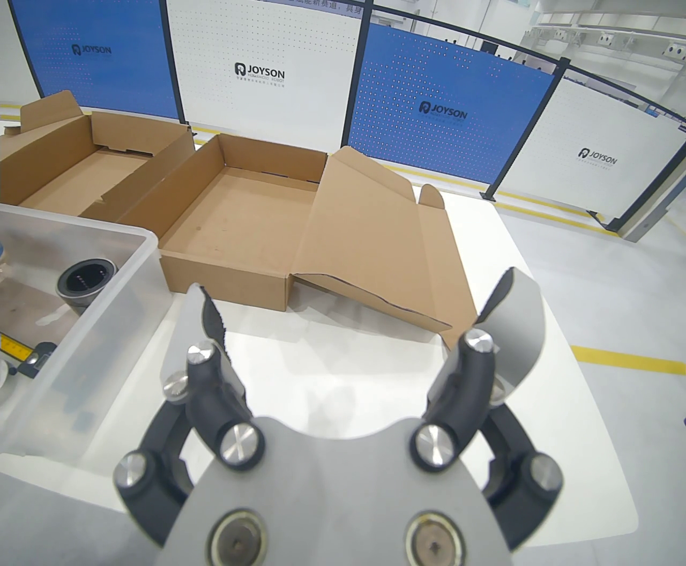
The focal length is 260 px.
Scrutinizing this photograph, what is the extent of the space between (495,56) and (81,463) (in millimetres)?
2641

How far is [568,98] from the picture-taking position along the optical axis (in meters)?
1.804

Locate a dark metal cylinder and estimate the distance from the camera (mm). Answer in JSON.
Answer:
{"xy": [86, 280], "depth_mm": 231}

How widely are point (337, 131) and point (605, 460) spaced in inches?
98.45

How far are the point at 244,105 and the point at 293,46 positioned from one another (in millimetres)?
629

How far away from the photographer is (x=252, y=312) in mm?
310

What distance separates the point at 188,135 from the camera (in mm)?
461

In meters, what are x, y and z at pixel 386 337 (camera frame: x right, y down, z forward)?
(0.054, 0.081, 0.316)

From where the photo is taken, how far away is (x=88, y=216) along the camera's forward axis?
0.969 ft

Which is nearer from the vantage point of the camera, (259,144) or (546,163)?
(259,144)

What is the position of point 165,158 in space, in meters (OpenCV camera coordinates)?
(-0.295, -0.191, 0.414)

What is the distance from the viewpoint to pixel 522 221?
86.84 inches

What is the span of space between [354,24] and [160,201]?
2.167m

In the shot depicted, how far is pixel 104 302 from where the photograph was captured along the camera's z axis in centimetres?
18.9

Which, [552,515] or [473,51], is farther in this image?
[473,51]

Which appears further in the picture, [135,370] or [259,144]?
[259,144]

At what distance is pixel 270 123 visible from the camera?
225.3 centimetres

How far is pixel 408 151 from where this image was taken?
2296mm
